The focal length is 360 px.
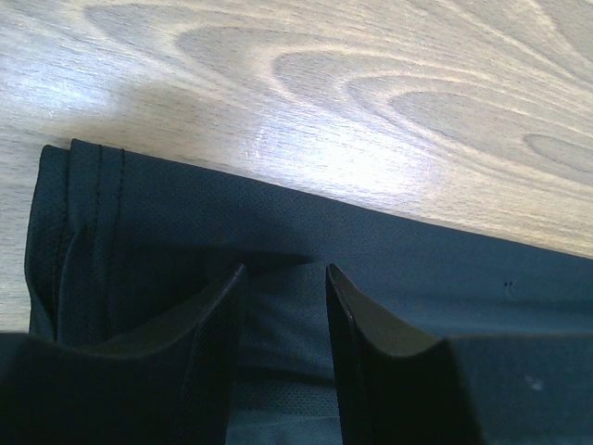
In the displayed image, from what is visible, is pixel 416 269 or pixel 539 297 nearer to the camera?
pixel 416 269

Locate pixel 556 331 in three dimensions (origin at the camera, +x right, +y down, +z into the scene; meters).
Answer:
(0.187, 0.076, 0.261)

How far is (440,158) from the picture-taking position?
183mm

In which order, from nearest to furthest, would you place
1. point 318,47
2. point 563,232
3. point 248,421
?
point 318,47, point 248,421, point 563,232

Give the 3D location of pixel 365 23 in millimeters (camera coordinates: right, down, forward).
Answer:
(28, -85, 151)

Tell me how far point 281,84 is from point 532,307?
22.4 cm

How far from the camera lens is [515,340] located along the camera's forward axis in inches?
1.28

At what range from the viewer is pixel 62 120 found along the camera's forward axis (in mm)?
117

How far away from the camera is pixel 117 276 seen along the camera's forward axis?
13.4cm

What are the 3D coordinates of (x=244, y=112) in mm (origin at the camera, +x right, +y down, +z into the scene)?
(-21, -44, 140)

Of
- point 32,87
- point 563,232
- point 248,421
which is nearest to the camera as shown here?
point 32,87

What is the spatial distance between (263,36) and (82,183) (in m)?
0.084

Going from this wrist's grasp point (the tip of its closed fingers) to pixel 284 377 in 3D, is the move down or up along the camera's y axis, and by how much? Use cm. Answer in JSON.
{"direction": "down", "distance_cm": 5.4}

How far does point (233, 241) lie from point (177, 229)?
2.3cm

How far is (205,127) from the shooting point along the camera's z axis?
0.444 feet

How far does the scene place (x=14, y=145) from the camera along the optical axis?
0.373 ft

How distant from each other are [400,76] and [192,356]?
0.146 m

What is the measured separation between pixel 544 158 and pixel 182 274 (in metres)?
0.215

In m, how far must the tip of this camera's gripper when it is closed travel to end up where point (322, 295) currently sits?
0.033

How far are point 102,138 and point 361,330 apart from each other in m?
0.106

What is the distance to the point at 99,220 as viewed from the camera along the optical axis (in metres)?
0.125

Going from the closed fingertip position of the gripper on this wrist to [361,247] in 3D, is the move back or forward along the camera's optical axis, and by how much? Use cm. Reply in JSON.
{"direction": "forward", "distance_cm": 2.6}

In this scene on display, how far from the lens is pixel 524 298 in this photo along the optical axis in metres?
0.239

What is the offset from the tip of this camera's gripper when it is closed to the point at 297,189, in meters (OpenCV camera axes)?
(0.006, -0.035, 0.007)

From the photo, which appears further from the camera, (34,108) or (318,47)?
(318,47)

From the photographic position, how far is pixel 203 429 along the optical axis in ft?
0.276

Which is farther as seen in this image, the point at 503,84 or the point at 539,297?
the point at 539,297
